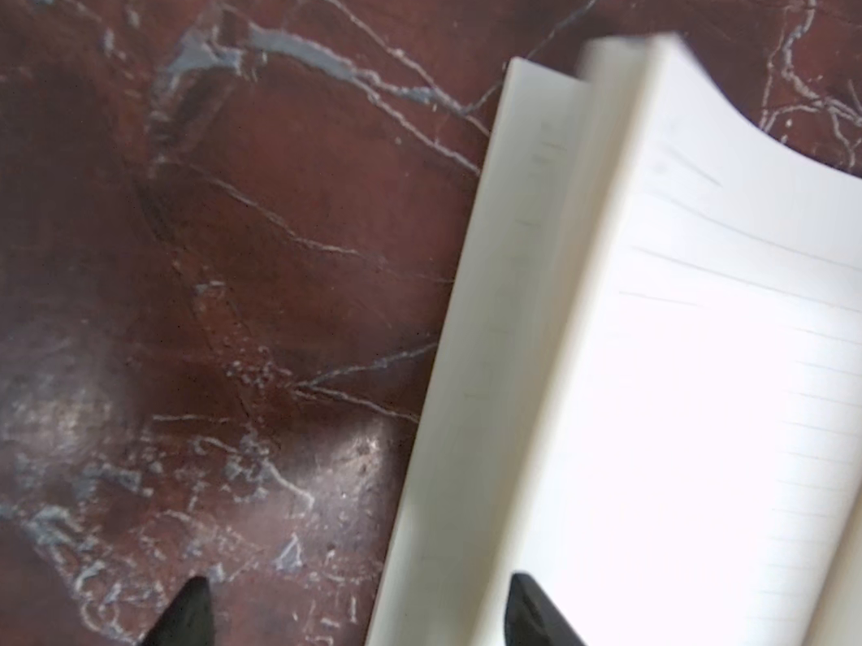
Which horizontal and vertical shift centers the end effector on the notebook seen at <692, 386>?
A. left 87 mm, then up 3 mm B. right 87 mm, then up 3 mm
B. right 87 mm, then up 3 mm
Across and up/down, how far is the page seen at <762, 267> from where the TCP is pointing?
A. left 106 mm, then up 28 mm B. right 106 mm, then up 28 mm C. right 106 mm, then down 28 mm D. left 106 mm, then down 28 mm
B. right 106 mm, then up 28 mm
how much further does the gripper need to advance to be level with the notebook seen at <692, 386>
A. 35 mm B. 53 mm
B. 53 mm
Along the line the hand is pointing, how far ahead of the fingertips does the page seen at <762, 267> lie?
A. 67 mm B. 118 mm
A. 67 mm
